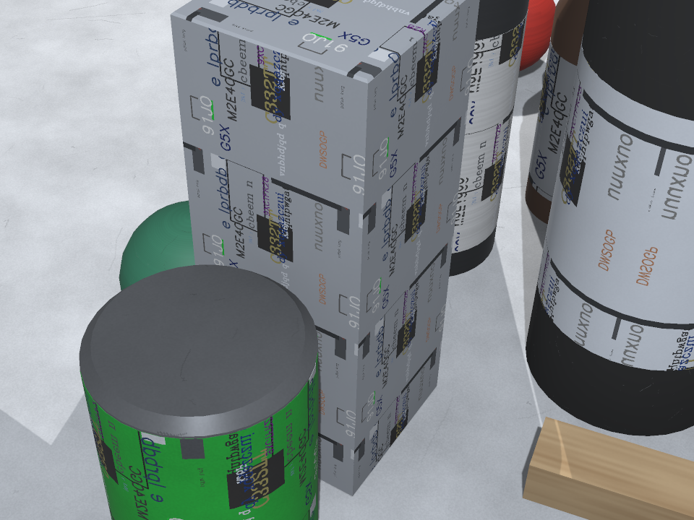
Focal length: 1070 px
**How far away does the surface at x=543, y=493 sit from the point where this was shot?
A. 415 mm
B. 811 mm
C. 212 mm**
A. 415 mm

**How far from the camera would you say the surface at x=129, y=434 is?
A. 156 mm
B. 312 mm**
B. 312 mm

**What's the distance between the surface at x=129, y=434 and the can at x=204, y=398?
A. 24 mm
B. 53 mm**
A. 24 mm

